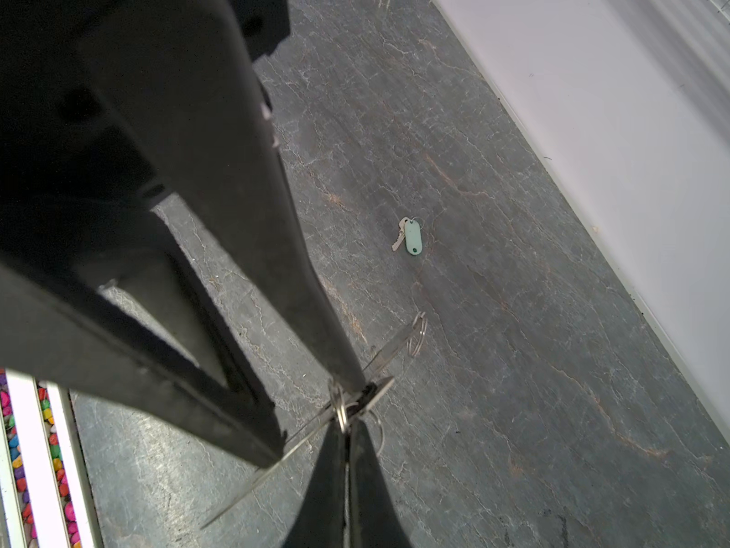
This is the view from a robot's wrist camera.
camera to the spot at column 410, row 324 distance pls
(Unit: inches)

around 15.7 inches

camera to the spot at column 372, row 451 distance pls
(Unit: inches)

around 3.3 inches

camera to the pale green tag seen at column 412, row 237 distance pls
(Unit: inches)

around 17.0 inches

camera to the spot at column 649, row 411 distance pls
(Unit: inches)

around 17.6 inches

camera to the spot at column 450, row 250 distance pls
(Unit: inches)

around 17.5 inches

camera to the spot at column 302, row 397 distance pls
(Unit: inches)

around 13.4 inches

